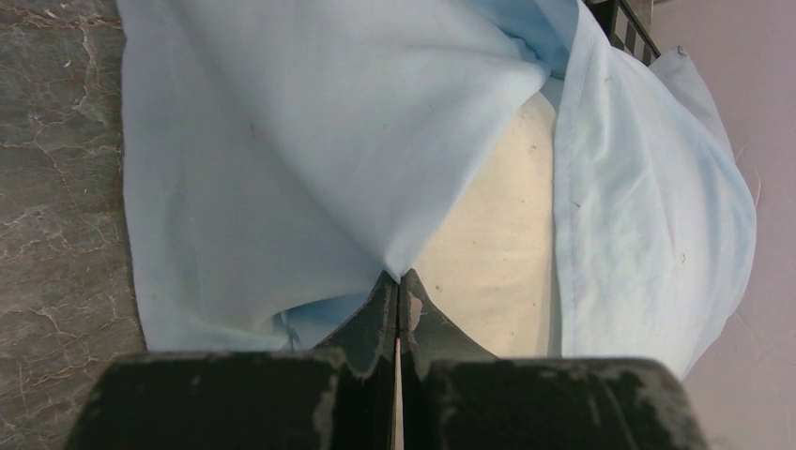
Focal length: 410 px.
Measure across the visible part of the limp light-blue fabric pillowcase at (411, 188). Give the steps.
Actual span ≈ 40.9 cm
Opposite edges: (124, 188), (746, 188)
Apparent span = 746 - 124 = 622 px
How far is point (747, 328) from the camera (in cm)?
63.4
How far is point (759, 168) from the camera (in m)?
0.630
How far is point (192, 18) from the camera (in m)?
0.191
